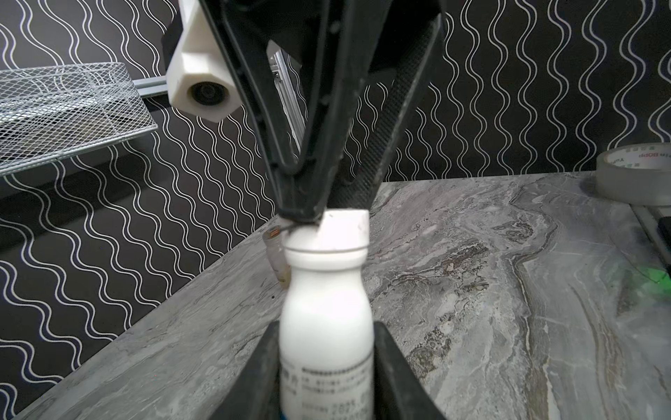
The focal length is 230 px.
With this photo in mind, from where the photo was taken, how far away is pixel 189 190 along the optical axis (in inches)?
23.13

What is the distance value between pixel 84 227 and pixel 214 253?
253 mm

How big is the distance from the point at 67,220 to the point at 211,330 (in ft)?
1.121

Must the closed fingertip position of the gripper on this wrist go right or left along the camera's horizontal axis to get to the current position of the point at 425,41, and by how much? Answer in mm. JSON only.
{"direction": "right", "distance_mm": 37}

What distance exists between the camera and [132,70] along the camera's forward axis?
1.679 ft

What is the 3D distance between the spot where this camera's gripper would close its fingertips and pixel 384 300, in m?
0.251

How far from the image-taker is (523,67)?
1.425ft

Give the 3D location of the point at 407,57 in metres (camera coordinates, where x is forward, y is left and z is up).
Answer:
(0.093, -0.031, 0.052)

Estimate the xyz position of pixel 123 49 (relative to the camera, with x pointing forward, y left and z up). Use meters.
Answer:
(0.503, 0.443, 0.296)

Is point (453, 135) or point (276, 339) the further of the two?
point (453, 135)

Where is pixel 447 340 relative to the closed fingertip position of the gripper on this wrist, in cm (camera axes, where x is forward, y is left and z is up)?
(15.5, -12.6, -9.1)

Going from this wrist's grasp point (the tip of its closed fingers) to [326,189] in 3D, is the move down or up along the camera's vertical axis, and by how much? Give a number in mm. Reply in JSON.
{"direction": "up", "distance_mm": 53}

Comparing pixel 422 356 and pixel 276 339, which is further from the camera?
pixel 422 356

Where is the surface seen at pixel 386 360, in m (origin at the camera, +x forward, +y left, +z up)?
(0.076, -0.018, -0.049)

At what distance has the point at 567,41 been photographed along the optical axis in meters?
0.389

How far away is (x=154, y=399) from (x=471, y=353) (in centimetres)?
38.4

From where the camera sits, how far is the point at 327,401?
0.068 m

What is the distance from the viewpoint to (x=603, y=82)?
0.389 meters

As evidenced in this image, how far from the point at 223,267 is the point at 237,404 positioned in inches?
21.51

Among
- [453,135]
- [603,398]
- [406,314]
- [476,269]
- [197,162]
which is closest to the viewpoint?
[603,398]

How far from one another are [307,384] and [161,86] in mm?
650

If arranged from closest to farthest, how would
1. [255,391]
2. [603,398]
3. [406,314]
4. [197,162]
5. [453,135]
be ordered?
1. [255,391]
2. [603,398]
3. [406,314]
4. [453,135]
5. [197,162]

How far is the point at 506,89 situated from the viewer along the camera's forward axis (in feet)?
1.522

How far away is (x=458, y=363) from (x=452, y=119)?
478 millimetres

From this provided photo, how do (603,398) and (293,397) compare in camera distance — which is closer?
(293,397)

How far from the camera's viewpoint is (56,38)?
1.419 feet

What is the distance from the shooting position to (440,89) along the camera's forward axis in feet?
1.733
